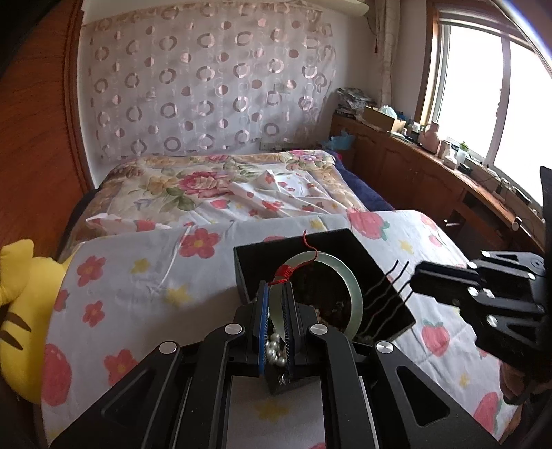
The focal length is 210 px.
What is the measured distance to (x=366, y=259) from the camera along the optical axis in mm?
200

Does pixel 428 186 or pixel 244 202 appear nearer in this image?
pixel 244 202

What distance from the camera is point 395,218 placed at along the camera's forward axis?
1.196 feet

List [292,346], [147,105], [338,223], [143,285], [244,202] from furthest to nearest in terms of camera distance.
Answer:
[147,105]
[244,202]
[338,223]
[143,285]
[292,346]

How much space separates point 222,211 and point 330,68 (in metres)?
1.870

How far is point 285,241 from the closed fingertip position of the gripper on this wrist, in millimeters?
79

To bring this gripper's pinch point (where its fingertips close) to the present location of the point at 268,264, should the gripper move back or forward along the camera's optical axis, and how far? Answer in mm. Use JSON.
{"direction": "forward", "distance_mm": 81}

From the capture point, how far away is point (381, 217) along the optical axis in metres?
0.360

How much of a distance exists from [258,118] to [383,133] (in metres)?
1.116

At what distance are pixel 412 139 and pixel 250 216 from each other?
61.47 inches

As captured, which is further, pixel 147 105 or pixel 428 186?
pixel 147 105

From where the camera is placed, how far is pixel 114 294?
19.0 centimetres

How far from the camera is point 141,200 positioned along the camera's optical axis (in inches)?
30.44

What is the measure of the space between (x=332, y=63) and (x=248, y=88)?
0.889 m

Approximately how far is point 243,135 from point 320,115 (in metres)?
0.815

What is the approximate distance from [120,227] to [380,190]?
172.6 centimetres

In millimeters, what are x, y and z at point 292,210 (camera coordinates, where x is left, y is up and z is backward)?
(-62, 92, -785)

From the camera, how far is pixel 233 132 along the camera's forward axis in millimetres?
1781

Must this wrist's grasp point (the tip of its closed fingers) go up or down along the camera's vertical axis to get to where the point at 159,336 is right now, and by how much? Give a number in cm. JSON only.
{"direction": "down", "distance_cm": 6.5}

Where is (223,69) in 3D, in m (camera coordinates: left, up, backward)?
(0.443, 1.397, -1.358)

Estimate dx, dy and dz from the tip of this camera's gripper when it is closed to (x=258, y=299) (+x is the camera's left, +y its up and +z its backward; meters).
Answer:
(0.008, 0.002, 0.028)

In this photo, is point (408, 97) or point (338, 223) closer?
point (338, 223)

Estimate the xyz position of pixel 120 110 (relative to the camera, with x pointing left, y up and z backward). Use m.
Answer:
(1.354, 1.090, -1.235)

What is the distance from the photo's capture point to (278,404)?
0.446 ft

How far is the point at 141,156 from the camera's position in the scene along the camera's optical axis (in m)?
1.594

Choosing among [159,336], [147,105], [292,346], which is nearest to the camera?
[292,346]

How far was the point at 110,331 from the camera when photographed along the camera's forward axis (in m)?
0.156
